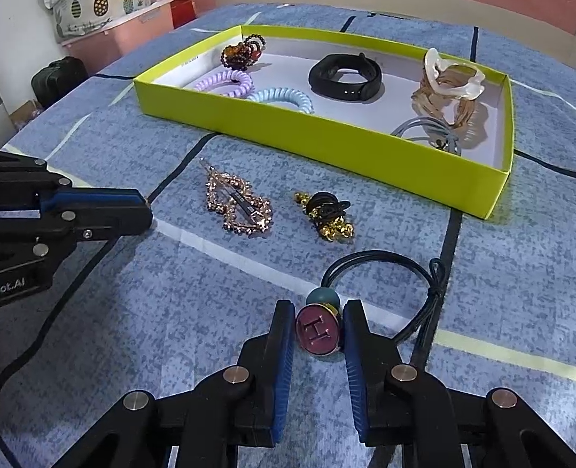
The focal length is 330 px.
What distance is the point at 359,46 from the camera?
260 millimetres

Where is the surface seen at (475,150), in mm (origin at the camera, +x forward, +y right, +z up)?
(188, 124, 56)

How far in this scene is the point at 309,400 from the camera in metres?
0.109

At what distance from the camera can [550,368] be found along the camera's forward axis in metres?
0.099

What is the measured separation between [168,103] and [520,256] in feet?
0.822

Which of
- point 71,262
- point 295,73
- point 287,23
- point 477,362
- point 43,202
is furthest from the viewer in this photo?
point 287,23

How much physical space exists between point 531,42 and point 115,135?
139.7 centimetres

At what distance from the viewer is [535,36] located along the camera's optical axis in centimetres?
81.6

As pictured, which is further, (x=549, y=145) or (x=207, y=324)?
(x=549, y=145)

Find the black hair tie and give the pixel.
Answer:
[318, 330]

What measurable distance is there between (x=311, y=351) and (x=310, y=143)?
0.113 m

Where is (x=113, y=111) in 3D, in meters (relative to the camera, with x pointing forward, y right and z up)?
(0.266, -0.168, 0.114)

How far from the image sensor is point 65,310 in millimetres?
138

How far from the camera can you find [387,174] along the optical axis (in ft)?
0.546

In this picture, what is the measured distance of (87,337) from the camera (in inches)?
5.05

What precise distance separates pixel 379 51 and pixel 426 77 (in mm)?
89

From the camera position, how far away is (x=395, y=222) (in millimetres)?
156

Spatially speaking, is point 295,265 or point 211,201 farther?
point 211,201
